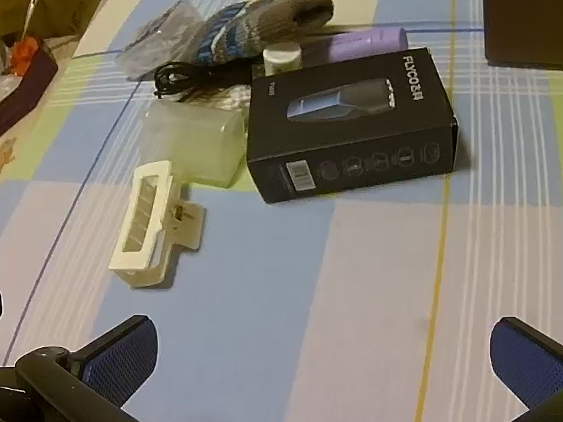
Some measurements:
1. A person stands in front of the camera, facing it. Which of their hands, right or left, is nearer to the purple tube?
Left.
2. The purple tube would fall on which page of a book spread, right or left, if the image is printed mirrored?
Left.
